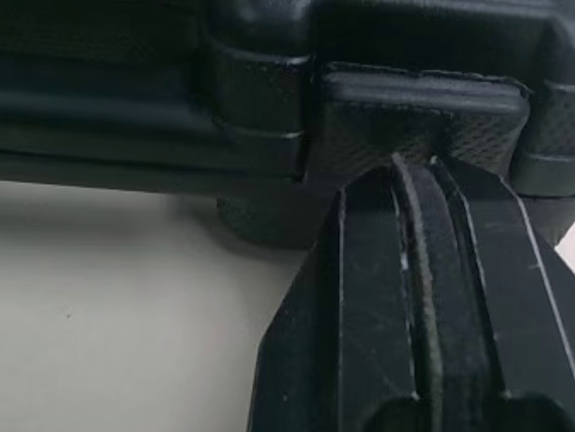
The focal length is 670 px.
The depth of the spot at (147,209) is 0.126 m.
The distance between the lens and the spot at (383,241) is 0.068 m.
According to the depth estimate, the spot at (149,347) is 0.113 m from the camera.
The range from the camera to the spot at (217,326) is 0.114 m.
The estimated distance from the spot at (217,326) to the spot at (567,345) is 0.067 m.
